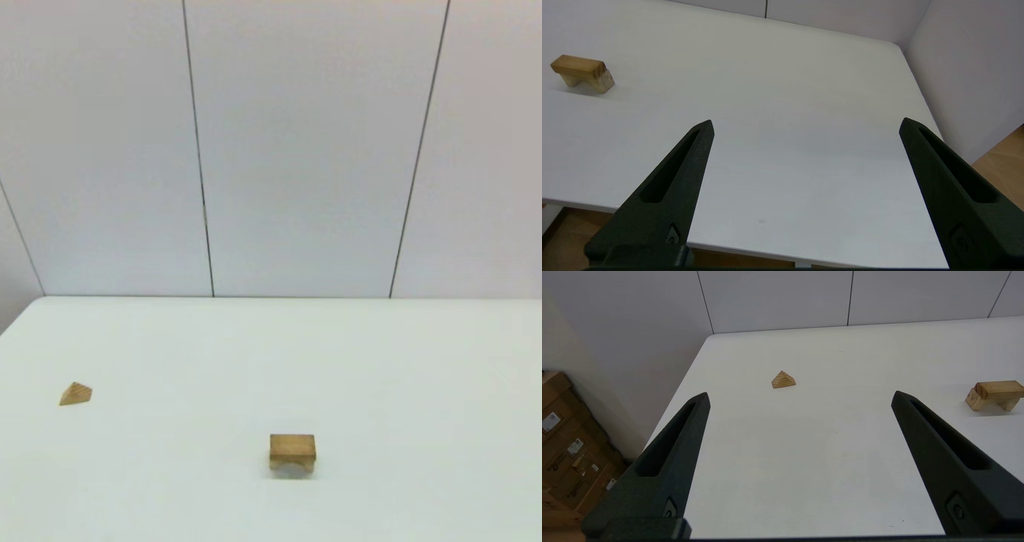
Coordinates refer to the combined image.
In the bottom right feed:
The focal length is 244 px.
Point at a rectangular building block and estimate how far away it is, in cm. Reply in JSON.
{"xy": [999, 388], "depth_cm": 38.8}
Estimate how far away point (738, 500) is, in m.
0.317
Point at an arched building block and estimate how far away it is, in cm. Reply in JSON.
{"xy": [975, 401], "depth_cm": 40.7}
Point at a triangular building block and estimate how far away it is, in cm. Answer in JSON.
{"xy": [783, 380], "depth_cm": 49.6}
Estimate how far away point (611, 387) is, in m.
0.866
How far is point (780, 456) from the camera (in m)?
0.368
